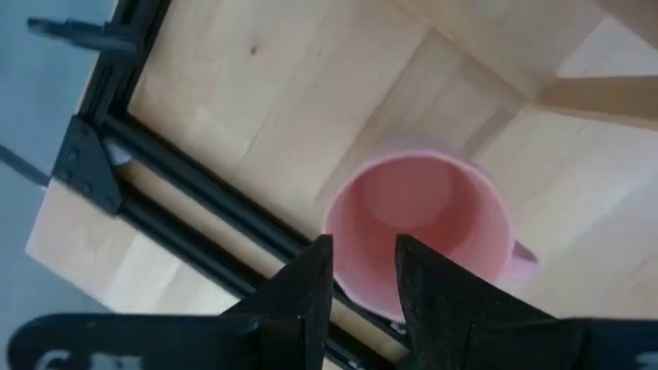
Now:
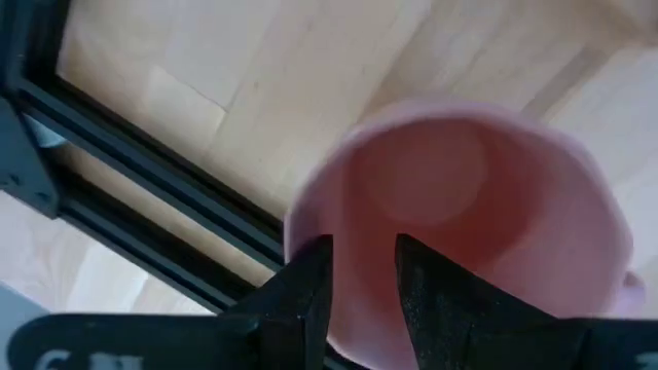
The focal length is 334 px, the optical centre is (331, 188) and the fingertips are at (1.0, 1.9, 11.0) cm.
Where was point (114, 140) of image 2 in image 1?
[166, 158]
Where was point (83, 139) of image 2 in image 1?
[144, 157]
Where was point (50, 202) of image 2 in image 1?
[114, 203]
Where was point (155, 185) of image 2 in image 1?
[193, 192]
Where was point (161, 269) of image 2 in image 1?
[192, 258]
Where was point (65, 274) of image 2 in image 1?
[111, 262]
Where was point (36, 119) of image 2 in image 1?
[113, 143]
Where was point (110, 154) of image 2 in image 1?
[162, 169]
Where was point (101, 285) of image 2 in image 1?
[141, 268]
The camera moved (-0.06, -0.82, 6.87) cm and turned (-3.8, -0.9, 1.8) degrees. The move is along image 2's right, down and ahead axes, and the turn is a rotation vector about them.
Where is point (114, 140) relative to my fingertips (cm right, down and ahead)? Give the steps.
Match in image 1: (166, 158)
Lens distortion: small
Without the rotation = (166, 158) rotated by (3.8, 0.9, -1.8) degrees = (170, 141)
Parallax in x = 170 - 114 = 56 px
Pixels from centre = 170 - 331 = -161 px
Depth = (focal length * move right - pixels from centre * move ahead) / parallax = (334 * (-0.06) - (-161) * 6.87) / 56 = (-20.04 - (-1106.07)) / 56 = 1086.03 / 56 = 19.4 cm
Right of the camera = (x - centre x) * depth / focal length = (114 - 331) * 19.4 / 334 = -12.6 cm
Down from the camera = (y - centre y) * depth / focal length = (140 - 188) * 19.4 / 334 = -2.8 cm
Offset = (right, down, depth) - fingertips = (-12.6, -2.8, 19.4) - (1.0, 1.9, 11.0) = (-13.6, -4.7, 8.4) cm
Between the fingers? no
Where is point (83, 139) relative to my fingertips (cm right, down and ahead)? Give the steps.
Match in image 1: (144, 157)
Lens distortion: small
Without the rotation = (144, 157) rotated by (3.8, 0.9, -1.8) degrees = (148, 141)
Parallax in x = 148 - 83 = 65 px
Pixels from centre = 148 - 331 = -183 px
Depth = (focal length * move right - pixels from centre * move ahead) / parallax = (334 * (-0.06) - (-183) * 6.87) / 65 = (-20.04 - (-1257.21)) / 65 = 1237.17 / 65 = 19.0 cm
Right of the camera ≈ -14.3 cm
Down from the camera ≈ -2.9 cm
Offset = (right, down, depth) - fingertips = (-14.3, -2.9, 19.0) - (1.0, 1.9, 11.0) = (-15.3, -4.8, 8.0) cm
Between the fingers? no
